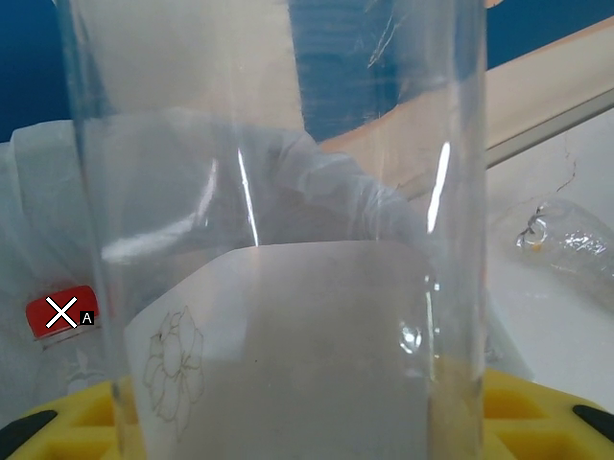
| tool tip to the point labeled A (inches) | 6.4 |
